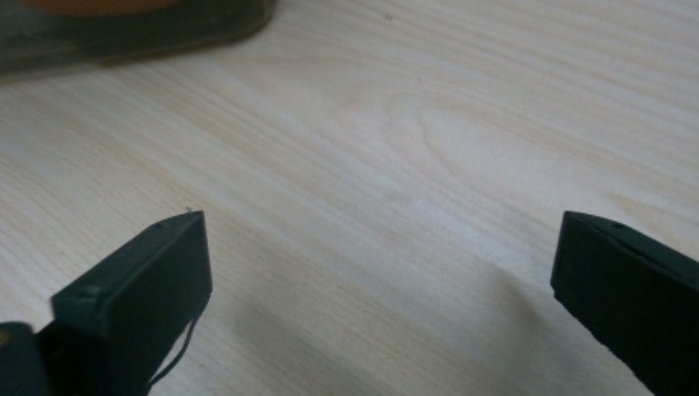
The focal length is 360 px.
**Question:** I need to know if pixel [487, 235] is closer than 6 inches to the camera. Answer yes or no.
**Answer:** Yes.

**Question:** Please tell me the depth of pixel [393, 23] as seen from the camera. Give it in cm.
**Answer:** Around 15.8 centimetres.

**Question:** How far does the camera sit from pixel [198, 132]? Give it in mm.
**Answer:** Around 136 millimetres.

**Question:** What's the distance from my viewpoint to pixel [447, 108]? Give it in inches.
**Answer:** Around 5.4 inches.

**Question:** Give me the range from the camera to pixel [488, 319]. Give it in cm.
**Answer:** Around 10.2 centimetres.

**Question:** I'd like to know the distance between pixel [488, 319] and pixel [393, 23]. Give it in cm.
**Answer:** Around 12.6 centimetres.

